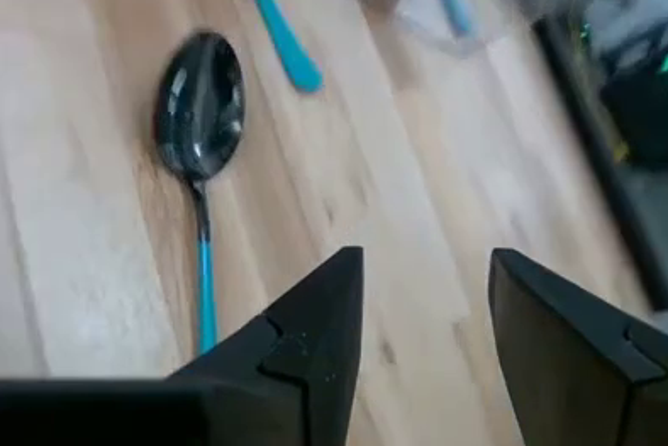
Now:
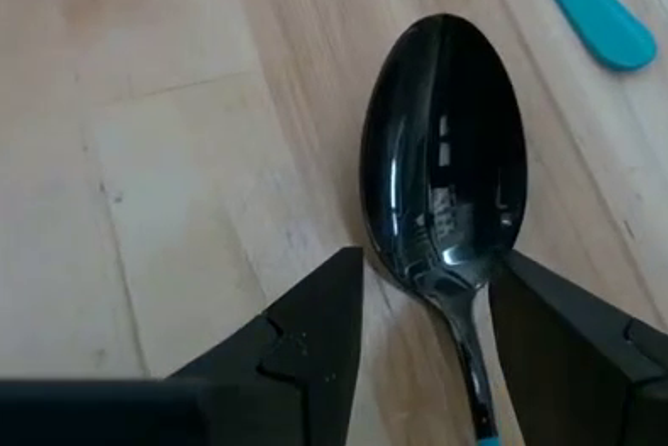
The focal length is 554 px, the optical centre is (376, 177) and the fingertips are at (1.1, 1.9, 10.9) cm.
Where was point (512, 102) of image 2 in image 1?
[242, 91]
